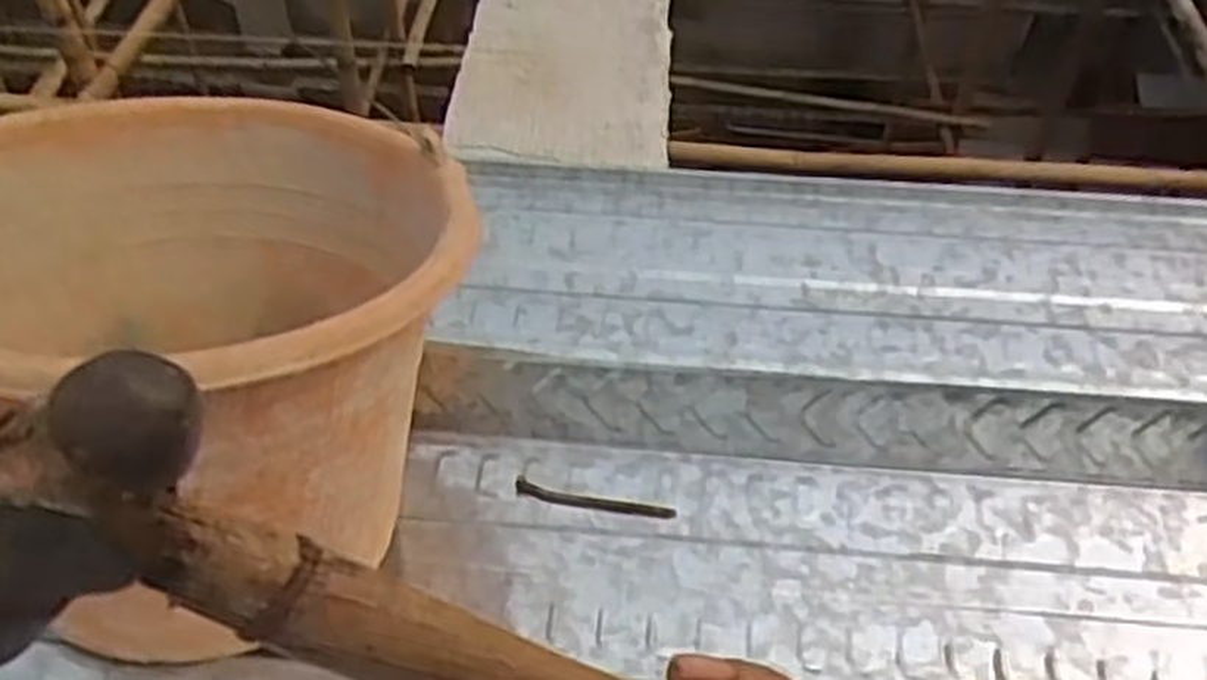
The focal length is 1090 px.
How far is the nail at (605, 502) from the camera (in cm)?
62.6
